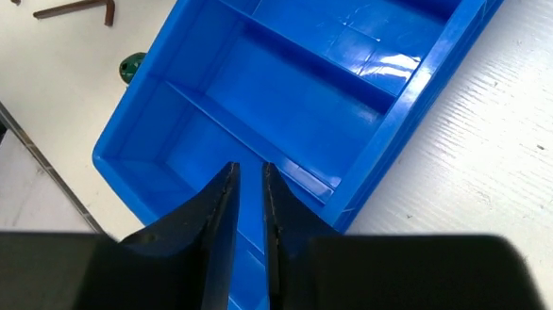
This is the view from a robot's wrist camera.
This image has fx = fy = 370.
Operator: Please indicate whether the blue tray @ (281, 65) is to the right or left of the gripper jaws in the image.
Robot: Right
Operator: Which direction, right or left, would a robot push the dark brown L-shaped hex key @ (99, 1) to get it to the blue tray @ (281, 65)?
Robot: Right
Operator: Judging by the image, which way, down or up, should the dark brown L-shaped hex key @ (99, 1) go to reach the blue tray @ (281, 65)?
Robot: Down
